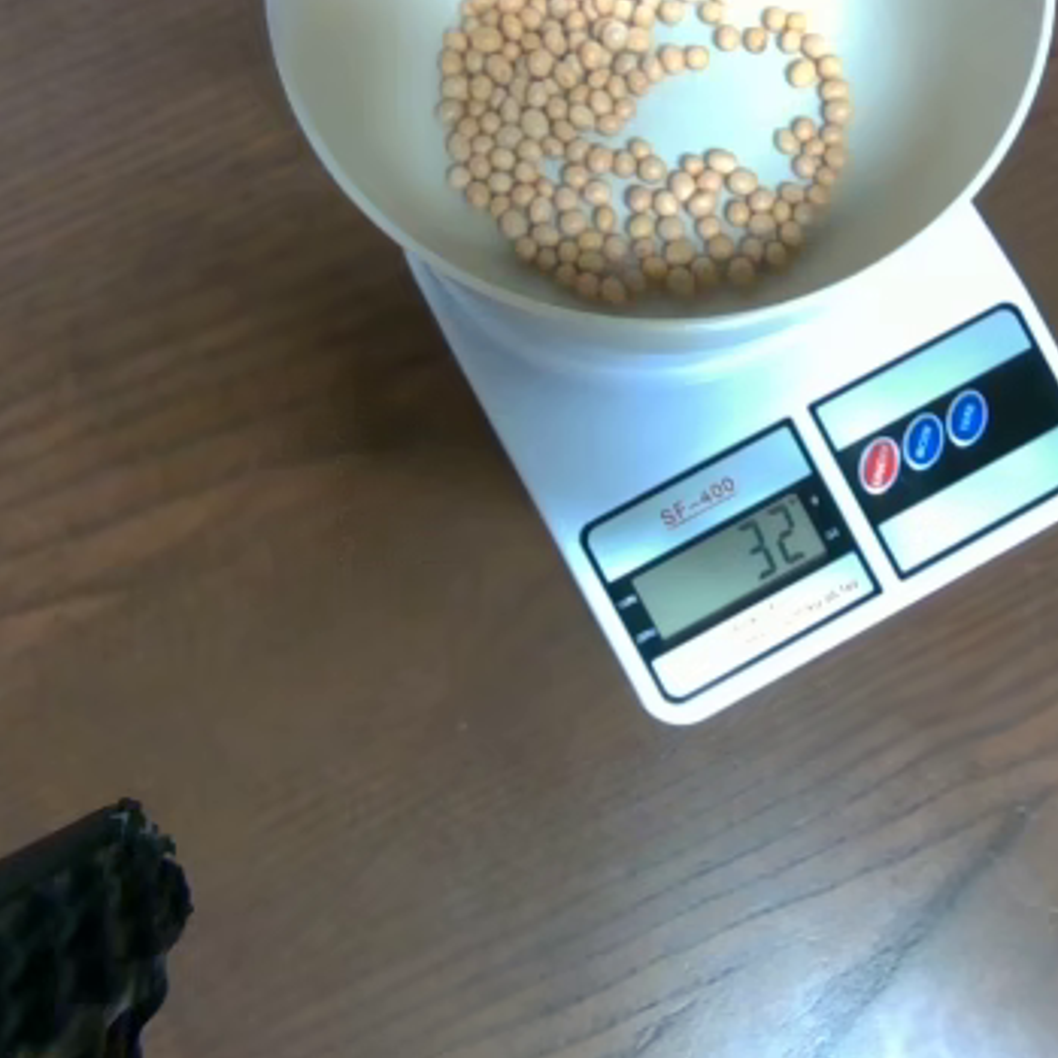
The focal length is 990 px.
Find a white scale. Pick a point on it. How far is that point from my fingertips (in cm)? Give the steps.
Where the fingertips would meet: pixel (635, 879), depth ≈ 9.5 cm
White scale: pixel (774, 483), depth ≈ 27.3 cm
Forward = object depth − fingertip depth = 27.3 − 9.5 = 17.8 cm
Right of the fingertips ≈ 3.7 cm
Down from the fingertips ≈ -4.7 cm
Straight-line distance = √(forward² + right² + down²) = √(17.8² + 3.7² + (-4.7)²) = 18.8 cm
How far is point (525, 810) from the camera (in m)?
0.279
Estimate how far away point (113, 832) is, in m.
0.090
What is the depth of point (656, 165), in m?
0.264
